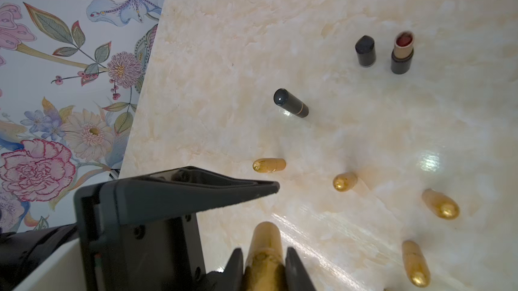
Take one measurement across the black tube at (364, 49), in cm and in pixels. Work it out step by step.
Real size ≈ 3.7 cm
Edges: (363, 35), (367, 66)
Size in pixels = √((367 - 363)² + (66 - 35)²) = 31 px
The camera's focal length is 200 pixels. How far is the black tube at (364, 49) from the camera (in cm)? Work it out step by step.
Distance from the camera = focal length · real size / size in pixels = 200 · 3.7 / 31 = 23.9 cm
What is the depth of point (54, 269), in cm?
8.4
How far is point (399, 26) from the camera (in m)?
0.25
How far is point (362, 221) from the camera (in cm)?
25.6
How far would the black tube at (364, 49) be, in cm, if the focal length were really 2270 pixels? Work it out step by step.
Distance from the camera = focal length · real size / size in pixels = 2270 · 3.7 / 31 = 270.9 cm
